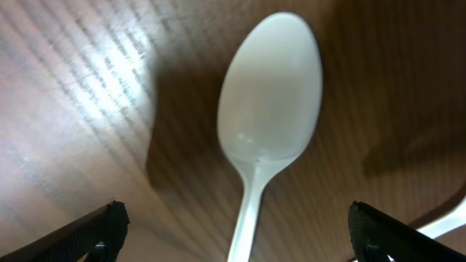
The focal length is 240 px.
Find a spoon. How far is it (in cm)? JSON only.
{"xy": [271, 95], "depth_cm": 8.7}
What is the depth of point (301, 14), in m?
0.075
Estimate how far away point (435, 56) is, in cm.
8.2
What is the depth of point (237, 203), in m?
0.118
